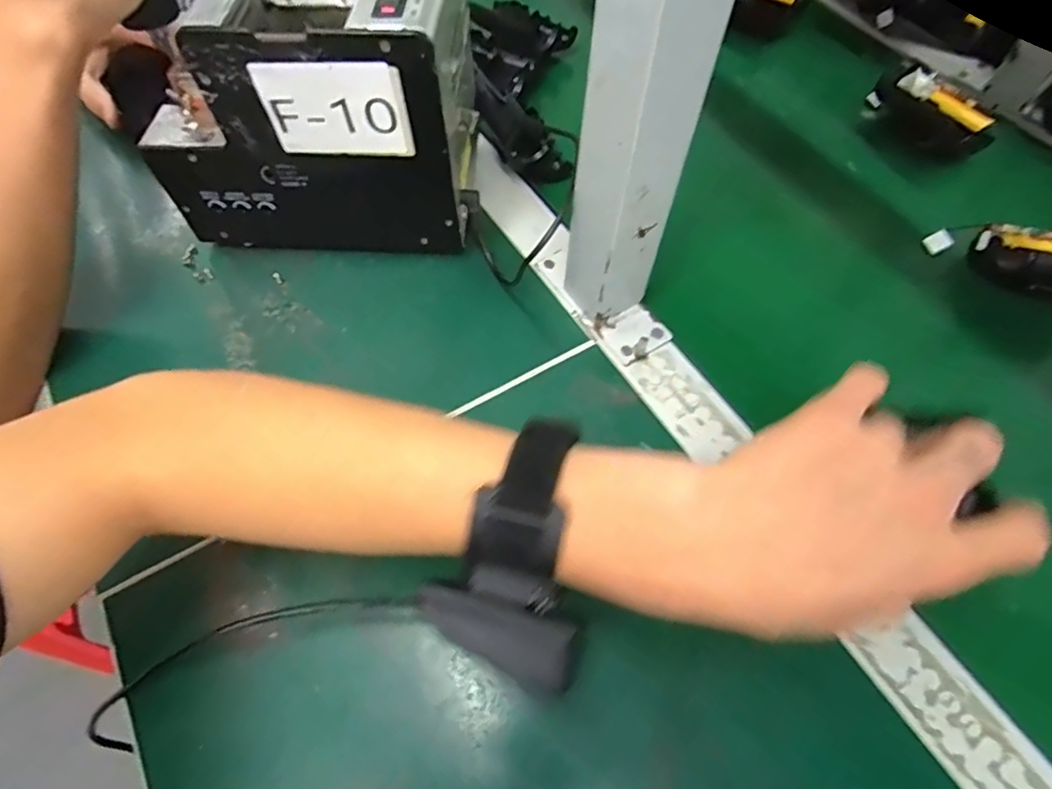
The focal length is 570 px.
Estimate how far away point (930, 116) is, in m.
0.44
